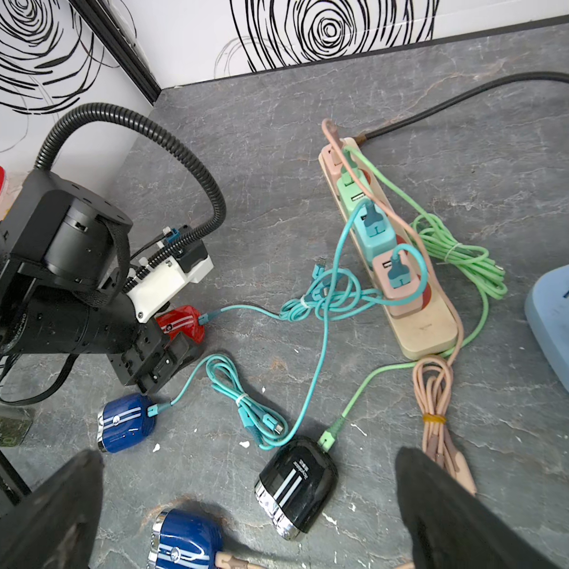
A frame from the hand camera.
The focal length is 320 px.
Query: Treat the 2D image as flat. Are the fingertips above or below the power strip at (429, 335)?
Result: Below.
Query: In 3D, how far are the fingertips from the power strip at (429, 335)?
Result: 230 mm.
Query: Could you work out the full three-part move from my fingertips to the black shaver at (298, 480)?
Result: Right by 40 mm, down by 171 mm, forward by 109 mm.
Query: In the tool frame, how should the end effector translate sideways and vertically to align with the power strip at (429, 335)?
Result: Right by 150 mm, down by 69 mm.
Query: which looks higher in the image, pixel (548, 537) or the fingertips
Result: The fingertips.
